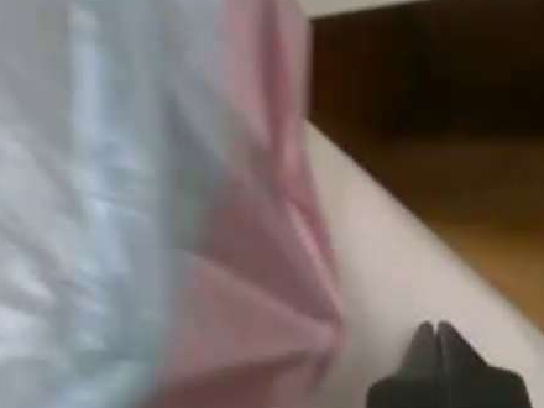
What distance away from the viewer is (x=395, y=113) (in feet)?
2.554

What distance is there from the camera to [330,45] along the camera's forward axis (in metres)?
0.703

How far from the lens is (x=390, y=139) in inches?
29.36

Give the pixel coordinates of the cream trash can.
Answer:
(392, 272)

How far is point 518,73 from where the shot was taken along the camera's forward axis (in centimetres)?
69.6

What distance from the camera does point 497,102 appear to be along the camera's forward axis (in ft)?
2.235

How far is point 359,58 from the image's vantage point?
2.415ft
